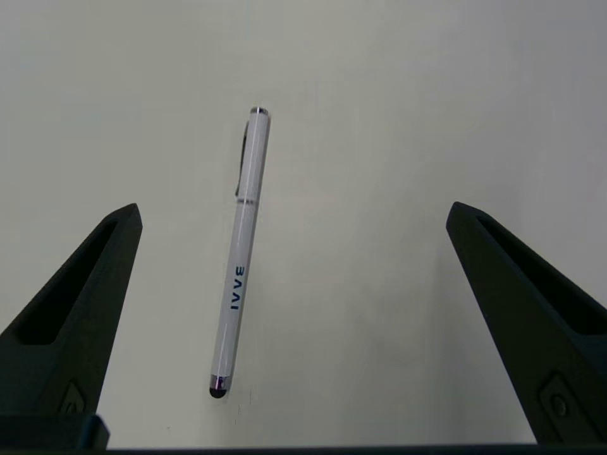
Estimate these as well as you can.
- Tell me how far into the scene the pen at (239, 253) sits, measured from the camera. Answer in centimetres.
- 19.6 cm
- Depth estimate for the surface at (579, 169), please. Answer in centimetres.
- 19.0 cm
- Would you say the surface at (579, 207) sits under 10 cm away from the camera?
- no
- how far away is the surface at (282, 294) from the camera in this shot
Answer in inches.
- 7.7 in
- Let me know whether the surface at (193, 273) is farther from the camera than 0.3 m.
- no
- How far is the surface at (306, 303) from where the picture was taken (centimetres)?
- 19.5 cm
